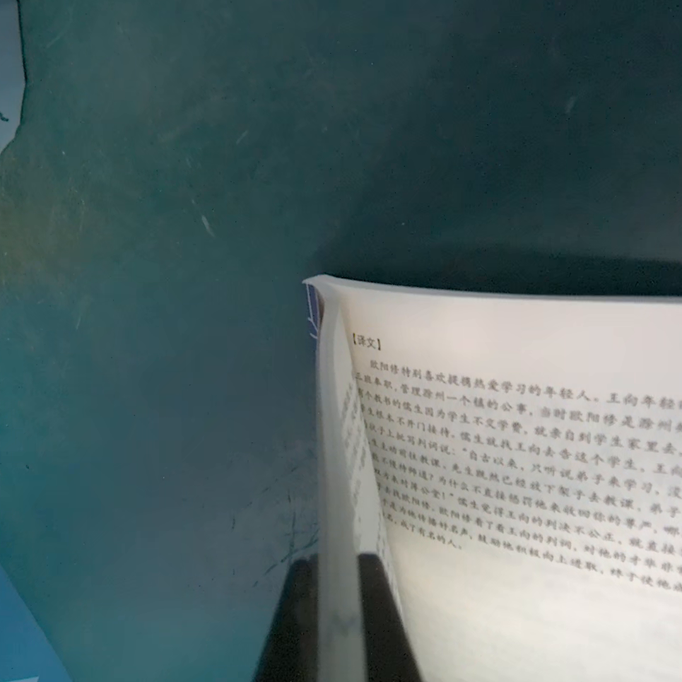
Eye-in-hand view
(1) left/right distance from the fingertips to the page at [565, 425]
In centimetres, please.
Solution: 6.5 centimetres to the right
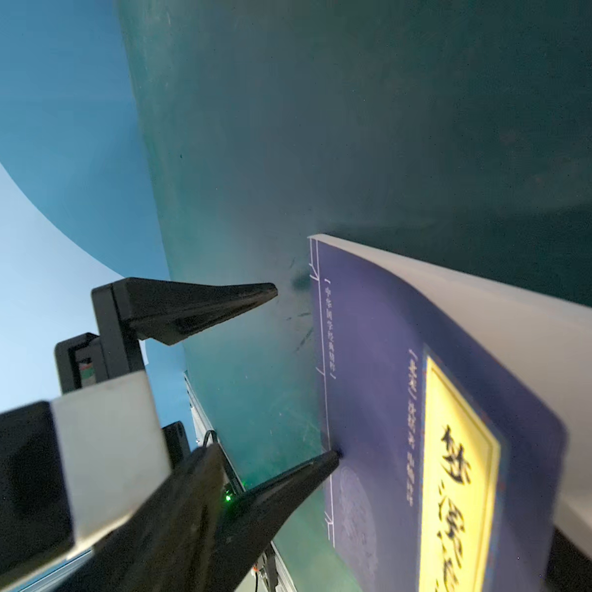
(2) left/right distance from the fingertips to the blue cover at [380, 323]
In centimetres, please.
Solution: 1.6 centimetres to the right
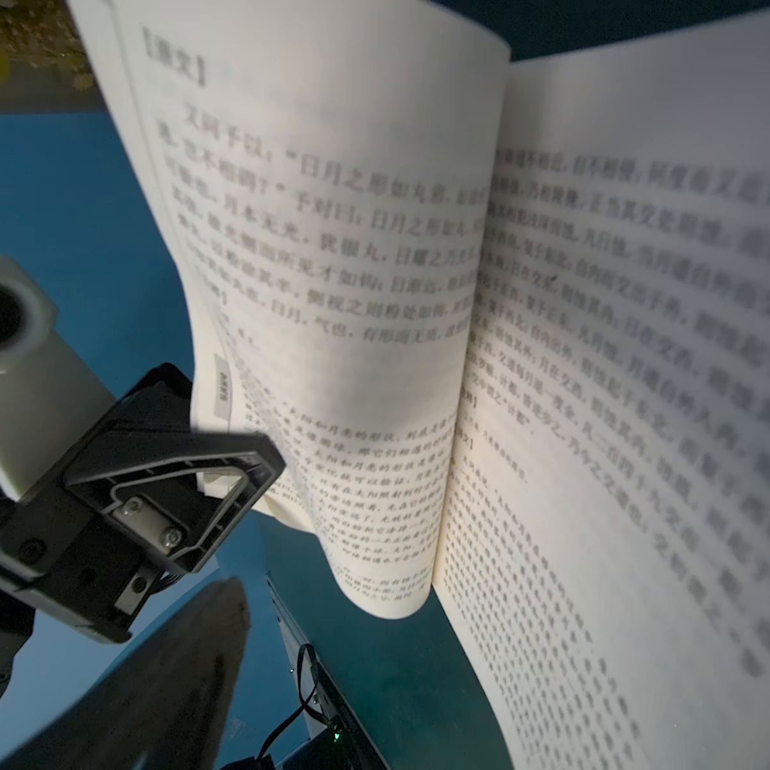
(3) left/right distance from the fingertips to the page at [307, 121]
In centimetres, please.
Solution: 2.5 centimetres to the left
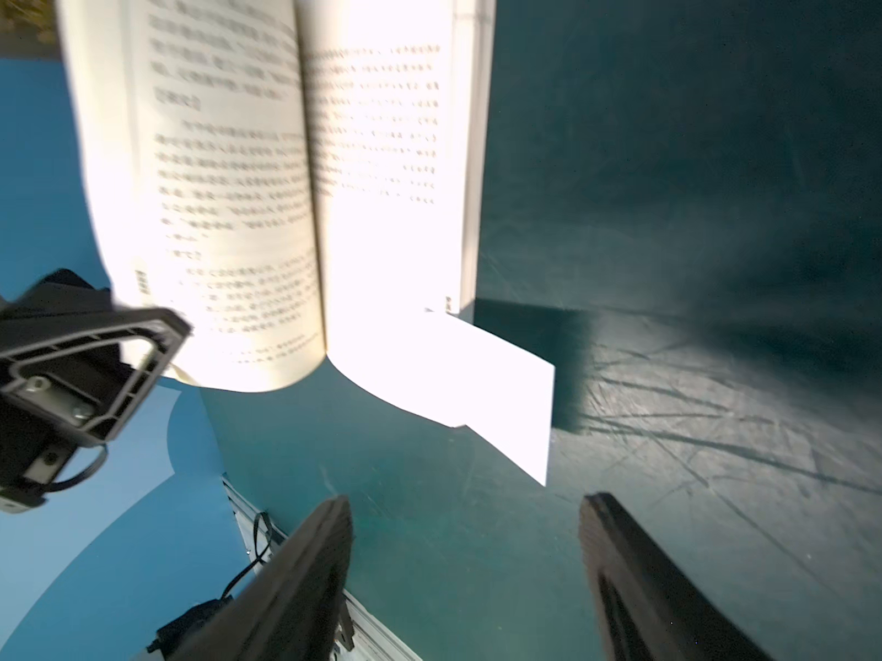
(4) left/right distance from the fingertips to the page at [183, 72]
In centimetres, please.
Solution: 10.8 centimetres to the left
